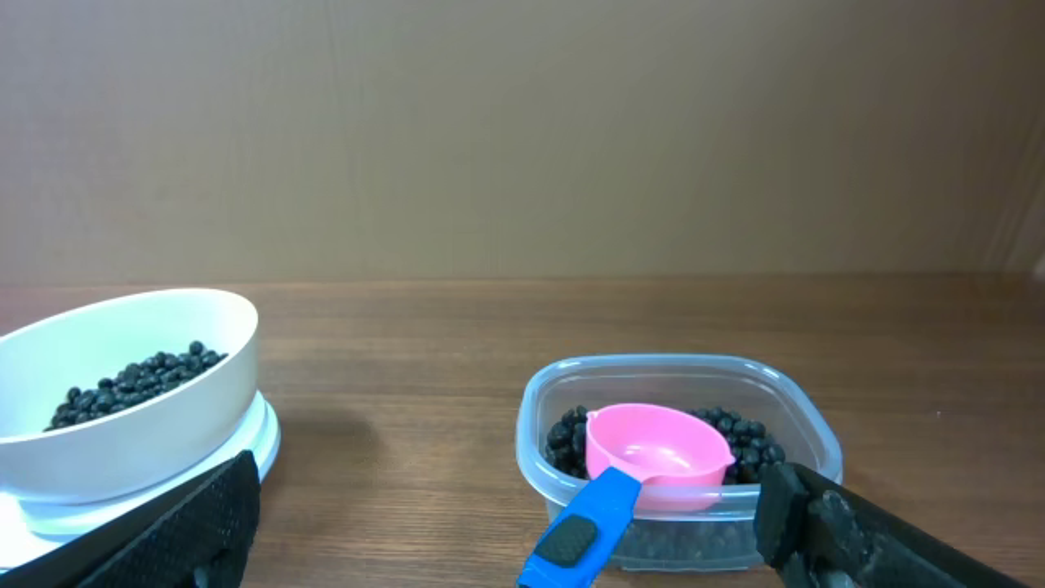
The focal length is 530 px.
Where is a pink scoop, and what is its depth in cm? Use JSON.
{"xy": [650, 441], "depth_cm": 30.6}
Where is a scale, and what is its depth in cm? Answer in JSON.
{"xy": [41, 525], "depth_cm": 28.2}
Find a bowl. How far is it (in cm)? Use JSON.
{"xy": [88, 463], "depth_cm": 26.0}
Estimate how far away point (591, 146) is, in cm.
56.8
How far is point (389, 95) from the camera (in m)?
0.56
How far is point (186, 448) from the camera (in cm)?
29.6
